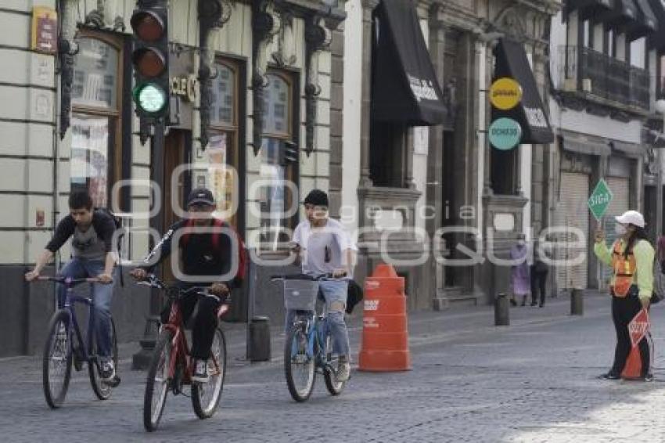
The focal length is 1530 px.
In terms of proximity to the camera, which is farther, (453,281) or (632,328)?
(453,281)

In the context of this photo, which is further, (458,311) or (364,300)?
(458,311)

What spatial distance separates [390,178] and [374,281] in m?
12.4

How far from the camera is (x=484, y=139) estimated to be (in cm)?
3247

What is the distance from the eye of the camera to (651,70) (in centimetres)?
4612

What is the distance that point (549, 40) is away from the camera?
3631 cm

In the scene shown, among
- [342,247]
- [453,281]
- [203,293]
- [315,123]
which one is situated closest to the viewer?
[203,293]

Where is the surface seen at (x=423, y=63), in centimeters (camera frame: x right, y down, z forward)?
(167, -291, 2820)

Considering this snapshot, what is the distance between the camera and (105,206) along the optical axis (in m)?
19.8

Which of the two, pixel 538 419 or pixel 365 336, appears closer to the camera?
pixel 538 419

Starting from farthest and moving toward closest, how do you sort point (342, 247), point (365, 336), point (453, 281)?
point (453, 281), point (365, 336), point (342, 247)

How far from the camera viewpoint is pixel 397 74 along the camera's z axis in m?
27.2

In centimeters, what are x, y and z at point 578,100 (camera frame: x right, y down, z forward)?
(608, -299, 3794)

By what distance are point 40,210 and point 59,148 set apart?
2.74 feet

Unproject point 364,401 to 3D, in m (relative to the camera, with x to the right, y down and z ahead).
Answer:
(0.27, 1.54, 13.10)

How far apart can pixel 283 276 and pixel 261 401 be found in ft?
3.63

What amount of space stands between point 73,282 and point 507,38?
22098mm

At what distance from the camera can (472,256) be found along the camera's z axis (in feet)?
103

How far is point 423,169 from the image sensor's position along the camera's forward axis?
96.4 ft

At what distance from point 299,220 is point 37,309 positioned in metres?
7.42

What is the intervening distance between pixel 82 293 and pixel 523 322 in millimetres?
10637

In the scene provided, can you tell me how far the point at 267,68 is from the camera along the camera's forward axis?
2322cm

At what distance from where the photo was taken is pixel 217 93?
22.2 metres
